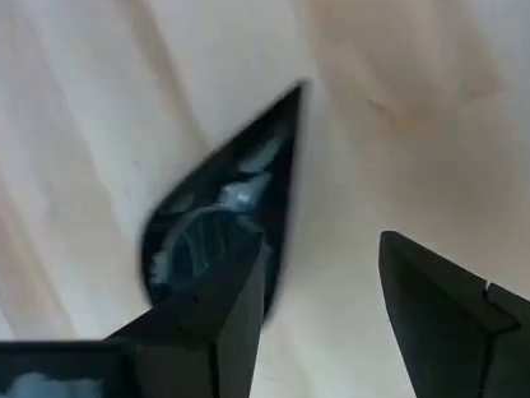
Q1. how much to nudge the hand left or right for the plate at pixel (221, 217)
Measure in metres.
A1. Left 0.031 meters

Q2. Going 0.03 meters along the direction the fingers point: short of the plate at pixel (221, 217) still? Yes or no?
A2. No

